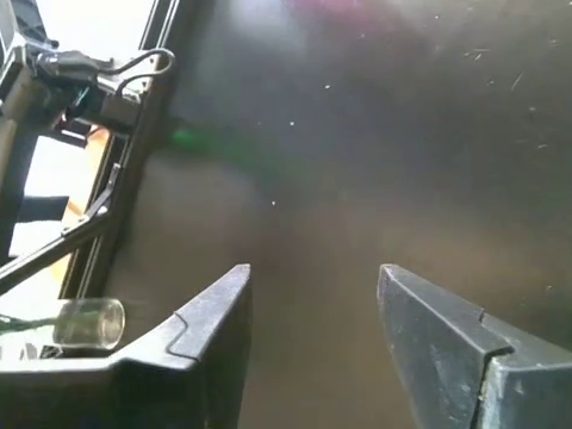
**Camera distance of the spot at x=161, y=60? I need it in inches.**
The camera is 19.0 inches from the spot at x=161, y=60.

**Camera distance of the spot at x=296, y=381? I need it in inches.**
The camera is 11.8 inches from the spot at x=296, y=381.

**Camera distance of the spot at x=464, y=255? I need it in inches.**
The camera is 9.4 inches from the spot at x=464, y=255.

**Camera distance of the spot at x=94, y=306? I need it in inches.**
The camera is 18.0 inches from the spot at x=94, y=306.

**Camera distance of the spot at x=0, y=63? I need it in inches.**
The camera is 26.9 inches from the spot at x=0, y=63.

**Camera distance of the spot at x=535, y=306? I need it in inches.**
The camera is 8.3 inches from the spot at x=535, y=306.

